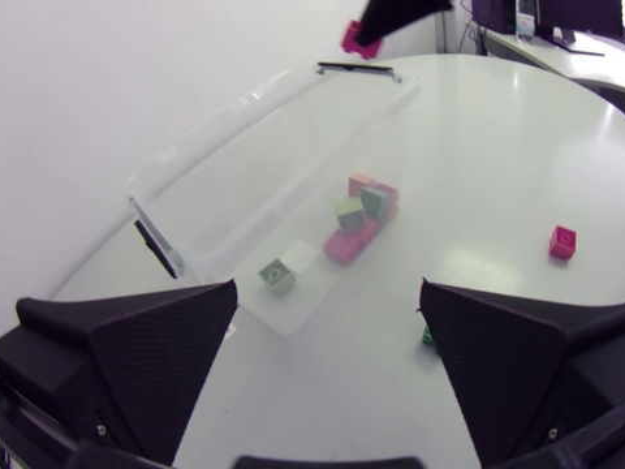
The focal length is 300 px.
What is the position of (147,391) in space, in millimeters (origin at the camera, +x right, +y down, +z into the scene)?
(-39, 38, 55)

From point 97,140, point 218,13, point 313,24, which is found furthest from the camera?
point 313,24

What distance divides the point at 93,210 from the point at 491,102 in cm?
87.2

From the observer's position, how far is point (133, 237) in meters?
0.494

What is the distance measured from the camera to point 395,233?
14.28 inches

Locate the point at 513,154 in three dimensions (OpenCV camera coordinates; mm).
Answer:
(338, -130, 400)

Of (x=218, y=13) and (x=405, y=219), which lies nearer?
(x=405, y=219)

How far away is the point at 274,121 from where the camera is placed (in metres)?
0.356

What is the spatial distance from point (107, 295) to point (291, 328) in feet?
1.127

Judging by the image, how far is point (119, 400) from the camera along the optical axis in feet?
0.150

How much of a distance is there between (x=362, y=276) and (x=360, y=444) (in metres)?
0.187

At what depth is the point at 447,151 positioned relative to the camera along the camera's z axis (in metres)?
0.442

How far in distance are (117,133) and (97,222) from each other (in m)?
0.184

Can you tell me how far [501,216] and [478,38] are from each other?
125.1 cm

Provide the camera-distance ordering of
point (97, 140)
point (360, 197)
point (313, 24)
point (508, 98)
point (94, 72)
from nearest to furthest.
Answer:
point (360, 197)
point (94, 72)
point (97, 140)
point (508, 98)
point (313, 24)

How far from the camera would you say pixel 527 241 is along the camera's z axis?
299mm

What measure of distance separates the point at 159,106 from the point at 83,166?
0.629 ft

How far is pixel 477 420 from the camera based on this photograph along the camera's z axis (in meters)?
0.064

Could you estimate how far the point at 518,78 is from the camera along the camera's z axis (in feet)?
1.883

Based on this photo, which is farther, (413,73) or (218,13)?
(413,73)

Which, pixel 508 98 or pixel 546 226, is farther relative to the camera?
pixel 508 98

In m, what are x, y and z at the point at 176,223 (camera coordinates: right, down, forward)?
(-0.152, -0.010, 0.305)

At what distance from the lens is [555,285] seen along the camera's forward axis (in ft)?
0.828
